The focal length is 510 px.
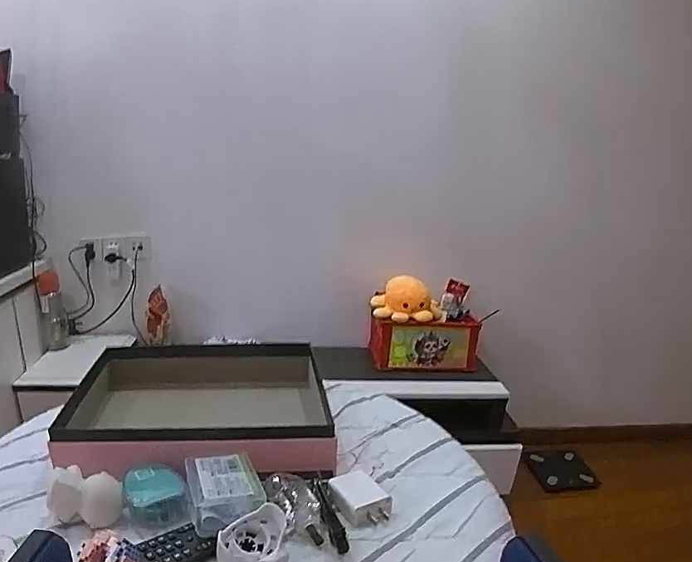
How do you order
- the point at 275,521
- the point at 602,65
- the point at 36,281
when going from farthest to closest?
1. the point at 602,65
2. the point at 36,281
3. the point at 275,521

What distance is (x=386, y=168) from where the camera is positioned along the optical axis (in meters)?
1.665

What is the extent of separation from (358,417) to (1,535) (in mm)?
417

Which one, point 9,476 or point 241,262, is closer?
point 9,476

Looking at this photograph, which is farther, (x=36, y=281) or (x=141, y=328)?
(x=141, y=328)

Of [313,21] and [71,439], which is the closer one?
[71,439]

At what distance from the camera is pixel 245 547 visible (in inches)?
13.54

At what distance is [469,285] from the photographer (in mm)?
1783

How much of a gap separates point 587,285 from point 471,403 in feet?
2.521

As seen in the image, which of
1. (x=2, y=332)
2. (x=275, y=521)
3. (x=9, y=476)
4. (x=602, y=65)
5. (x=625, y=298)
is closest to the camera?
(x=275, y=521)

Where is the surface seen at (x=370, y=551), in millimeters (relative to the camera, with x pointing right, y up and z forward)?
(24, -215, 370)

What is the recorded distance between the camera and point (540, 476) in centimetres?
167.9

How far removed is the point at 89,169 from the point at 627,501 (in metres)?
2.209

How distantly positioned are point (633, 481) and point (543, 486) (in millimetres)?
437

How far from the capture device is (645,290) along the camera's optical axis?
73.48 inches

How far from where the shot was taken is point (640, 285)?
6.106ft

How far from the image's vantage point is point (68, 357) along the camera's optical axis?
4.782 ft

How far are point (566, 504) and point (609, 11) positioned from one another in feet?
6.100

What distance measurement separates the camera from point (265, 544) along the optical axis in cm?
33.9

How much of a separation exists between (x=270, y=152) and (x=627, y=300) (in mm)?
1472

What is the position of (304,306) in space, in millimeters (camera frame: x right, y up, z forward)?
(-141, -87, 1730)

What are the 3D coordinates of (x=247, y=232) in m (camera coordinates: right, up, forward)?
(-0.316, 0.162, 1.653)

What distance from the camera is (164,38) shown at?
4.859 ft
